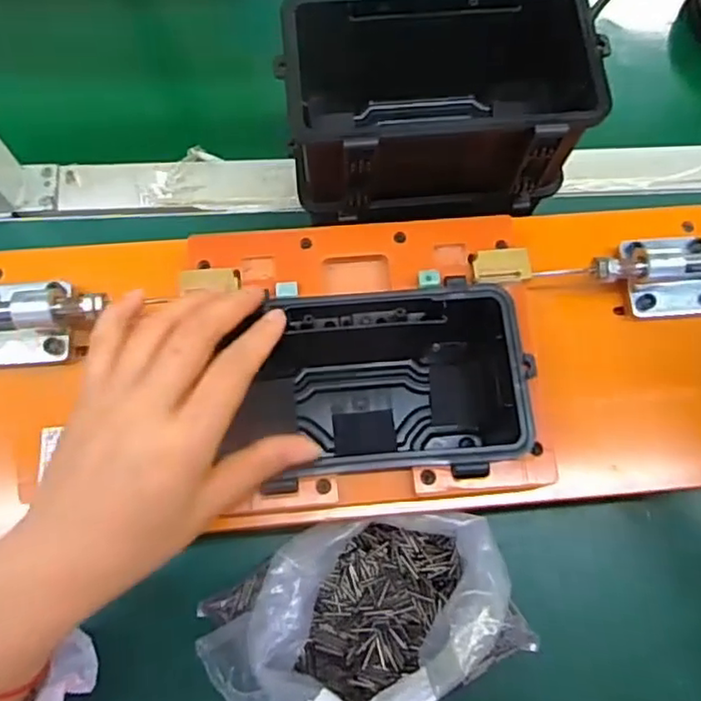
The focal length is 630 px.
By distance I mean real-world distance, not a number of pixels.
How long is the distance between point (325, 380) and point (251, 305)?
4.51 inches

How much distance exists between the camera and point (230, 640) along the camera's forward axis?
1.277 ft

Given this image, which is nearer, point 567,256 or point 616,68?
point 567,256

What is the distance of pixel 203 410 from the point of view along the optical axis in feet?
0.917

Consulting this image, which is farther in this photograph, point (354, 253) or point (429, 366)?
point (429, 366)

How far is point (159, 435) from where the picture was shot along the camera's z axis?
268mm

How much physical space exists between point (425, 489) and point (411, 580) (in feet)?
0.348

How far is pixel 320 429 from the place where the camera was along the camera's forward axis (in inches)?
16.17

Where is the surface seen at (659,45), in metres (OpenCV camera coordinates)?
(0.295, -0.291, 0.599)

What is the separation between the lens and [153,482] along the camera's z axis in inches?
10.43

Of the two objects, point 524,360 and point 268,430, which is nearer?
point 524,360

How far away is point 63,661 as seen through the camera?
314mm

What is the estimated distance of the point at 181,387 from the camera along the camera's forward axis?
27.8cm

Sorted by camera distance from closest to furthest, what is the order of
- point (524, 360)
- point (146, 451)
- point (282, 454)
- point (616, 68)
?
point (146, 451) → point (282, 454) → point (524, 360) → point (616, 68)

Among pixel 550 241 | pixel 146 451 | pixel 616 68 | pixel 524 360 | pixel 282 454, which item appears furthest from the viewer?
pixel 616 68

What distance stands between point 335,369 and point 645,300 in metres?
0.198

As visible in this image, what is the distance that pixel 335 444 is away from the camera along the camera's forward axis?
40.6 centimetres

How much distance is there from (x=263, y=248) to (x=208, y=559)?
233 mm

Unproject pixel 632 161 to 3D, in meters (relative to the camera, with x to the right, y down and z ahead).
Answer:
(0.230, -0.155, 0.513)

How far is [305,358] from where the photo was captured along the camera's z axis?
0.420 metres

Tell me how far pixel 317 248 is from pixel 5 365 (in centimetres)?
19.4

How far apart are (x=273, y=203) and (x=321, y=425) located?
187mm

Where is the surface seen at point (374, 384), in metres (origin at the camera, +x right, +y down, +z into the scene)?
(0.016, 0.023, 0.422)
